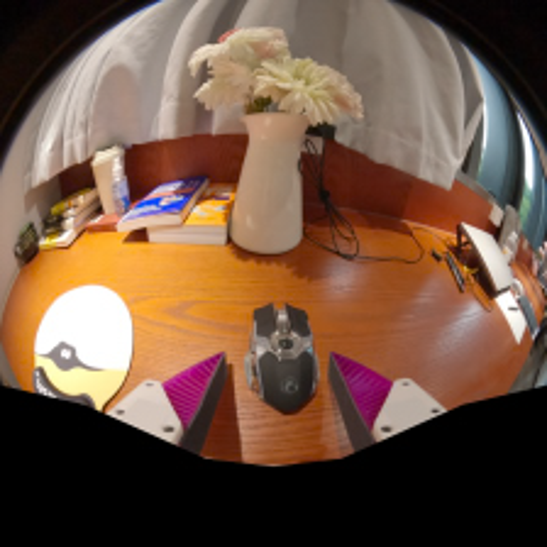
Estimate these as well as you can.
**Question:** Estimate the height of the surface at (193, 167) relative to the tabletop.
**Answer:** ~8.7 cm

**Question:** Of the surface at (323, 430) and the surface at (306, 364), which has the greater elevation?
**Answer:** The surface at (306, 364)

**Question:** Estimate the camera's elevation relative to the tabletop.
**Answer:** ~20.8 cm

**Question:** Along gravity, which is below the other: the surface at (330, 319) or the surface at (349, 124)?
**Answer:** The surface at (330, 319)

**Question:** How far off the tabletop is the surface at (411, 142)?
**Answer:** ~23.7 cm

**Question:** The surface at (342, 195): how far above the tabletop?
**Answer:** ~4.0 cm

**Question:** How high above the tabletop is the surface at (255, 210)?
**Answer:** ~7.3 cm

